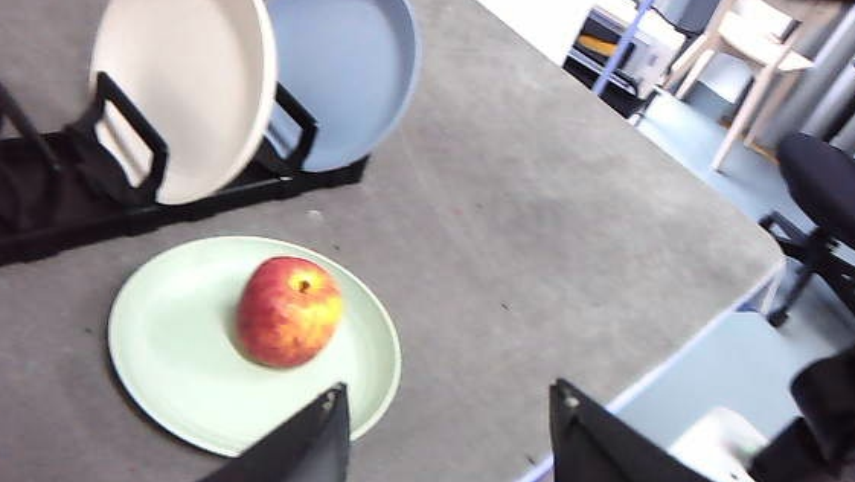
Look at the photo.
Input: Suppose the apple and a cup placed at the exact middle of the image trade positions. Which way does the apple travel, left or right? Return JSON.
Output: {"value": "right"}
Input: If the image were flipped top to bottom before planning, on which side, left or right, would the apple appear? Return JSON.
Output: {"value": "left"}
Input: To put the rack located at <34, 196> dead centre, is aiming the camera a bit more to the left the correct fix? Return JSON.
Output: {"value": "yes"}
